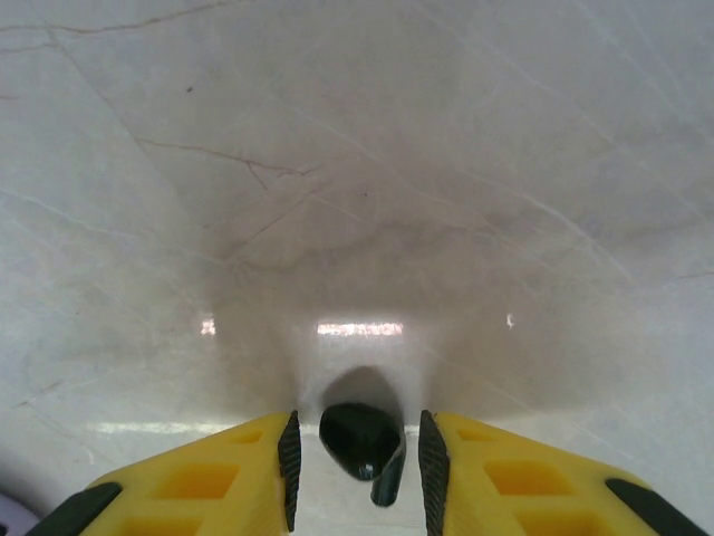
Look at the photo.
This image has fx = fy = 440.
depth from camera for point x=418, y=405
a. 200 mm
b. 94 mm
b
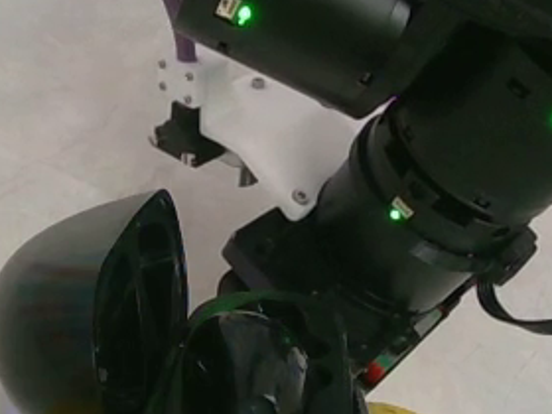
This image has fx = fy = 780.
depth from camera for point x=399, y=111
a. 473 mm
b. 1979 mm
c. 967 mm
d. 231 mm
d
